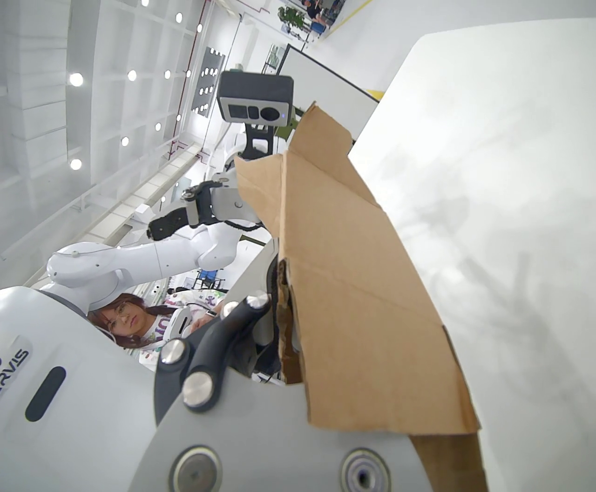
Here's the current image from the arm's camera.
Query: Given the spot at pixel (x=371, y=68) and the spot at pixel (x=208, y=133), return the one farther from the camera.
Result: the spot at pixel (x=208, y=133)
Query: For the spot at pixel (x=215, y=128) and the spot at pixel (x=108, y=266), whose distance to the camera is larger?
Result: The spot at pixel (x=215, y=128) is the more distant one.
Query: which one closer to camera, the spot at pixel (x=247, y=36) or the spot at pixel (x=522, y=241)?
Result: It's the spot at pixel (x=522, y=241).
